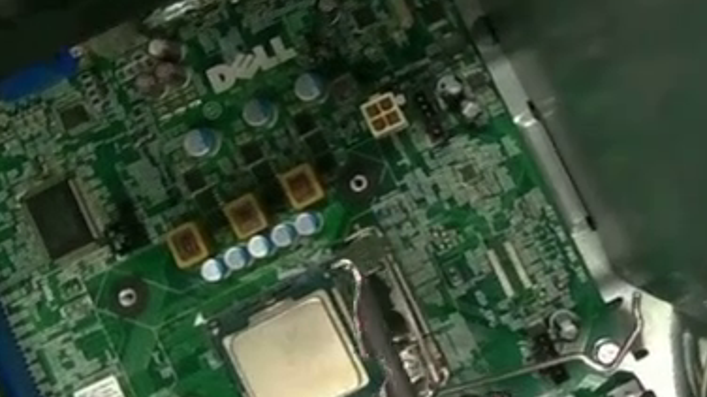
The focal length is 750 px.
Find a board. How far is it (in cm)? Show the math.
Pixel: (326, 63)
Opposite edges: (29, 361), (513, 123)
Size in pixels = √((513 - 29)² + (361 - 123)²) = 539 px
Actual size ≈ 15.8 cm
Distance from the camera = focal length × actual size / size in pixels = 750 × 15.8 / 539 = 22.0 cm
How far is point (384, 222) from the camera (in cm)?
22.1
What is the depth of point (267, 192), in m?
0.220
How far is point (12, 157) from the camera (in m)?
0.219
